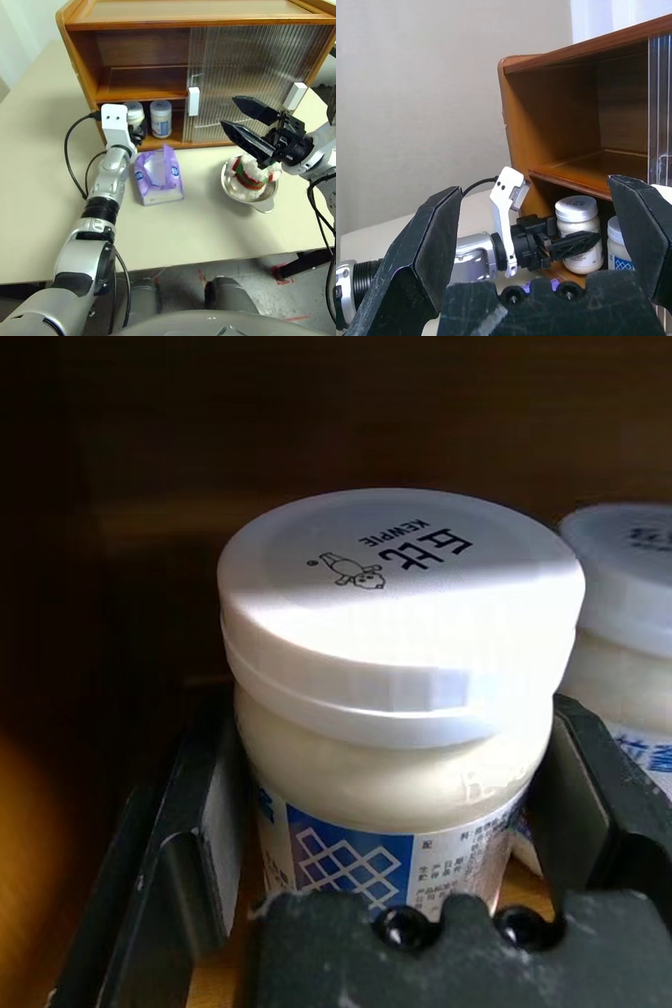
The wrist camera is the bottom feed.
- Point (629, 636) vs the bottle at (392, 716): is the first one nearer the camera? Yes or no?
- No
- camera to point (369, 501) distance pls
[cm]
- Estimated at 9.6 centimeters.
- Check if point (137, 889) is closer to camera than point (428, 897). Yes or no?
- Yes
